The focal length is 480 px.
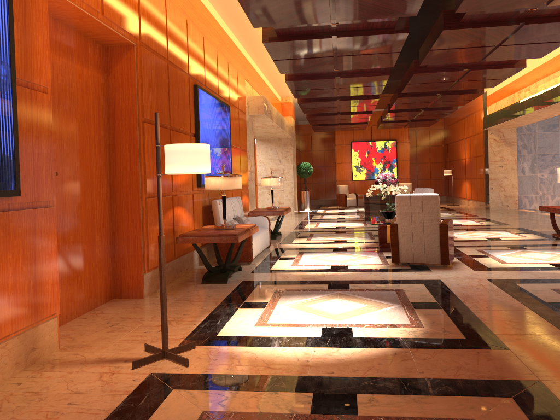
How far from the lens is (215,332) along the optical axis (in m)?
3.82

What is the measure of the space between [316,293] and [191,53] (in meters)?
3.82

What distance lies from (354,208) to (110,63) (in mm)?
15947

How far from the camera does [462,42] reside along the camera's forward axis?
25.2 ft

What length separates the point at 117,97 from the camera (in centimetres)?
504

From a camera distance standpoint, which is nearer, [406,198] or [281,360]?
[281,360]

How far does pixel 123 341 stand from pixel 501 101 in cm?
1432

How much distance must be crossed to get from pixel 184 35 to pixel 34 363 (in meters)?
4.59

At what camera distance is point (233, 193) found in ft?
30.0

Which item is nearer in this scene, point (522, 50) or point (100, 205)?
point (100, 205)

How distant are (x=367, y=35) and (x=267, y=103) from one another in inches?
186

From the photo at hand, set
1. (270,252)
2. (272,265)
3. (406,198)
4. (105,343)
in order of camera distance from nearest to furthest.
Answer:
(105,343)
(406,198)
(272,265)
(270,252)

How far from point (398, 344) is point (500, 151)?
48.1 ft

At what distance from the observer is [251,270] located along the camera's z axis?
21.1ft

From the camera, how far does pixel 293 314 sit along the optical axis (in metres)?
4.25

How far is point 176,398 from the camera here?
2649 mm

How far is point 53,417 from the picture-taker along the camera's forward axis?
248 cm

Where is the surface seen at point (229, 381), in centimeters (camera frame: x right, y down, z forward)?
(-30, 113, 286)

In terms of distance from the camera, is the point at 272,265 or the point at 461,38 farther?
the point at 461,38

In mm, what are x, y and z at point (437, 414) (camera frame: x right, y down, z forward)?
(776, 1100, 2384)

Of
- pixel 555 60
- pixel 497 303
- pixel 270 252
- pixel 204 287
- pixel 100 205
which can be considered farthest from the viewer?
pixel 555 60

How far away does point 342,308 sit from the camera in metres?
4.40

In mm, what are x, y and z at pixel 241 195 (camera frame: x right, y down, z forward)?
(-785, 100, 9866)
